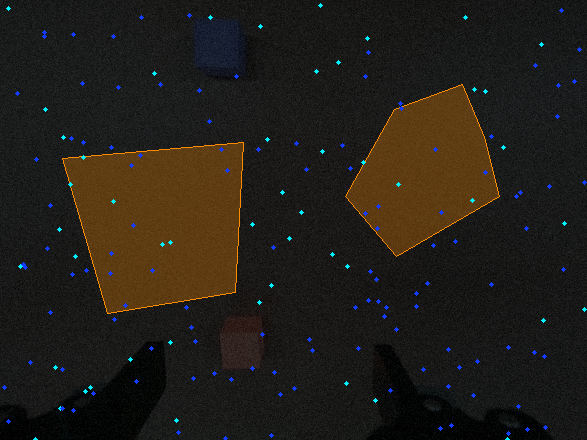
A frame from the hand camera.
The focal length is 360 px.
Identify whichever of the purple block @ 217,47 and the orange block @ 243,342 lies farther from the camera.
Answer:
the orange block
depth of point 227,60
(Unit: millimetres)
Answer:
476 millimeters
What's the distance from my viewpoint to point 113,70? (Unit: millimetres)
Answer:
533 millimeters
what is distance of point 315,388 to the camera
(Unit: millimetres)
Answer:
644 millimeters
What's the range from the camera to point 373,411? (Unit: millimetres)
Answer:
654 millimeters
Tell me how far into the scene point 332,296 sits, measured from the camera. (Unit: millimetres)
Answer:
607 millimeters
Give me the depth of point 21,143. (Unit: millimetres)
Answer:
555 millimeters
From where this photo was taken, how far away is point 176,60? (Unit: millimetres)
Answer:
531 millimeters
